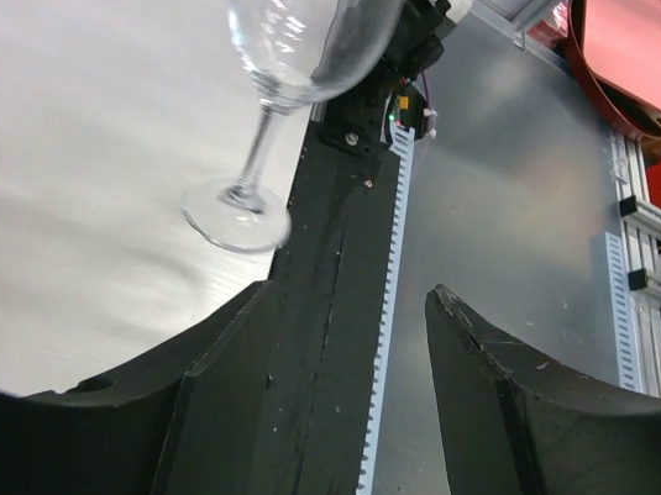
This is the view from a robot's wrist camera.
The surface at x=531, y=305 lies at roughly 56.4cm from the camera.
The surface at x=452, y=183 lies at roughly 57.2cm from the camera.
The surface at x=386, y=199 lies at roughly 51.5cm from the camera.
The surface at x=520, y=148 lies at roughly 65.8cm from the camera.
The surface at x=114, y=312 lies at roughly 36.3cm from the camera.
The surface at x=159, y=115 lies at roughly 43.3cm from the camera.
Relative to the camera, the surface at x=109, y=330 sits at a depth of 35.8cm.
